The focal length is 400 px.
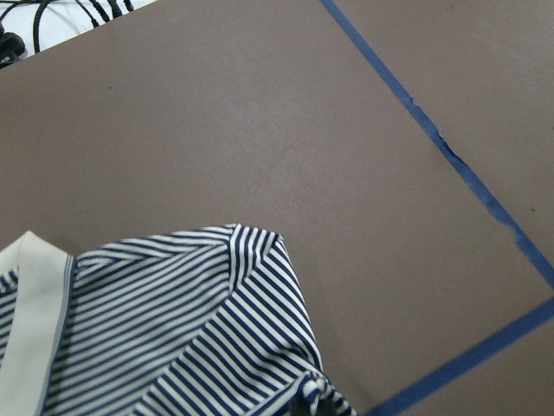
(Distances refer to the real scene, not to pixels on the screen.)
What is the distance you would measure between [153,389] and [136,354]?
0.091 ft

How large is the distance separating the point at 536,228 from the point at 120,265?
0.291 metres

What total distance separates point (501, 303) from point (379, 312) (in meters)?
0.079

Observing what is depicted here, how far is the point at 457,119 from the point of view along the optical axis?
1.042 ft

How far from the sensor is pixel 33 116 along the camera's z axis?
1.146 ft

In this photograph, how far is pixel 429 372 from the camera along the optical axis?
0.247 meters

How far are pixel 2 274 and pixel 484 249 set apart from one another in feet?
1.116

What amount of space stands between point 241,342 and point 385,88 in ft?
0.760

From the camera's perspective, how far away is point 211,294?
0.268 m

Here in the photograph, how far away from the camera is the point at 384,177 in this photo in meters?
0.303

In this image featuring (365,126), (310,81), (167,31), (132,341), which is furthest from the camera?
(167,31)

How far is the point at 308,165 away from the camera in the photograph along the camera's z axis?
31.1 cm

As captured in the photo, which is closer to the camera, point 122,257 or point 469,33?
point 122,257

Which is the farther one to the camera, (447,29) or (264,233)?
(447,29)

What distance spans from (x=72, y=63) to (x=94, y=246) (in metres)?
0.186

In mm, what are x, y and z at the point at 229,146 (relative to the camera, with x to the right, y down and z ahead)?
(-39, -48, 323)

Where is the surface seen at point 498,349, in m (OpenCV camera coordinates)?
(0.137, 0.089, 0.249)

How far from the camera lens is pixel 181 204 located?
1.002 feet

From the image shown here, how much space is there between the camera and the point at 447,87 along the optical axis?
1.085 feet

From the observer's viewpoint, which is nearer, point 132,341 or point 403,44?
point 132,341

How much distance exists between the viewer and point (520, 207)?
0.285 meters

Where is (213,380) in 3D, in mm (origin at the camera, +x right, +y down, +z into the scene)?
(-39, 104, 241)

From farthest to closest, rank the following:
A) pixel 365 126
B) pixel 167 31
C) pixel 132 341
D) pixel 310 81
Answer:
pixel 167 31, pixel 310 81, pixel 365 126, pixel 132 341
